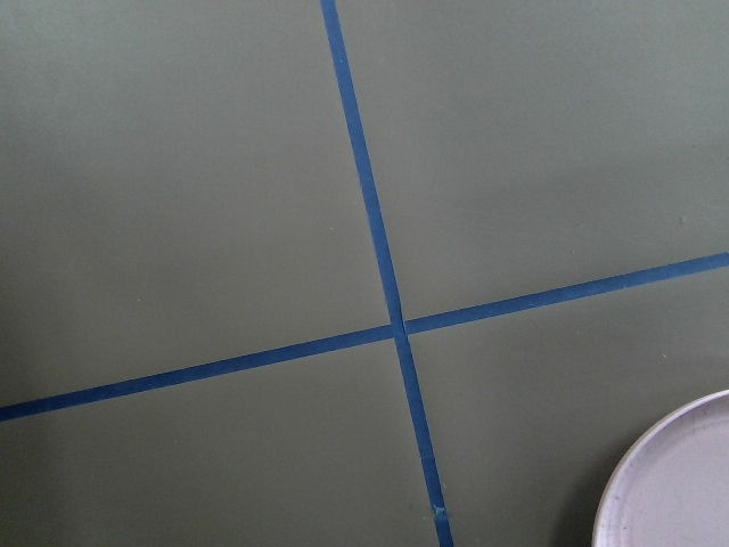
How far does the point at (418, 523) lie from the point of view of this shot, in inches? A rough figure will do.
15 inches or so.
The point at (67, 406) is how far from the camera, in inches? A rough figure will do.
That's 15 inches.
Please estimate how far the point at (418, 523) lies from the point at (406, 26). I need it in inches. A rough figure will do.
Roughly 14 inches in a straight line.
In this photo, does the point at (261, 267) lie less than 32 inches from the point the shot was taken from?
yep
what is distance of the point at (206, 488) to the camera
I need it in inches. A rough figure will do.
The depth is 15 inches.
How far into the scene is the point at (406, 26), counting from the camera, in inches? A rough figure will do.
Somewhere near 15 inches.
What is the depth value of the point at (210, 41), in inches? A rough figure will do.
Maybe 15 inches.
